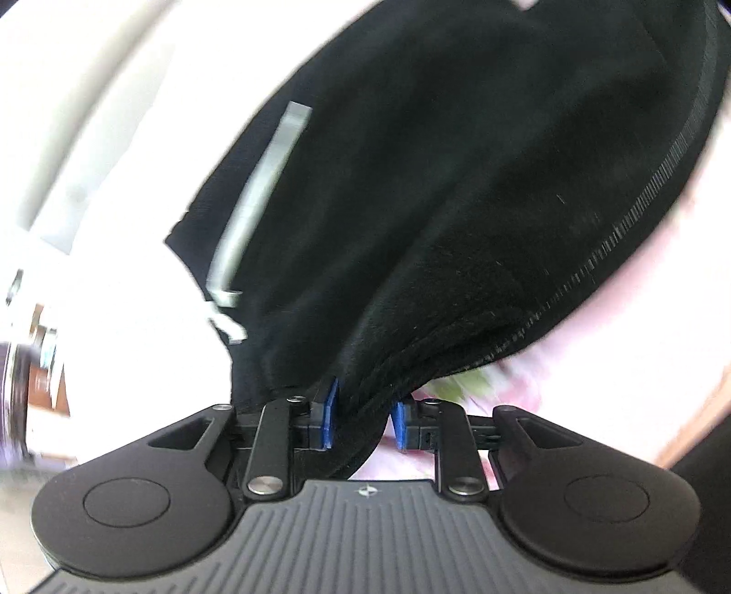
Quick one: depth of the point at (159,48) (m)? 0.798 meters
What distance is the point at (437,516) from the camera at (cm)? 5.2 centimeters
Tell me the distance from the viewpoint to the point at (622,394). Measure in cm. 13.8 centimeters
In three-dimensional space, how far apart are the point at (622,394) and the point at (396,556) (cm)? 16.4 centimeters
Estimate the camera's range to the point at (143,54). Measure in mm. 789 millimeters
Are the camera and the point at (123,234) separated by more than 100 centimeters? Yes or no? No
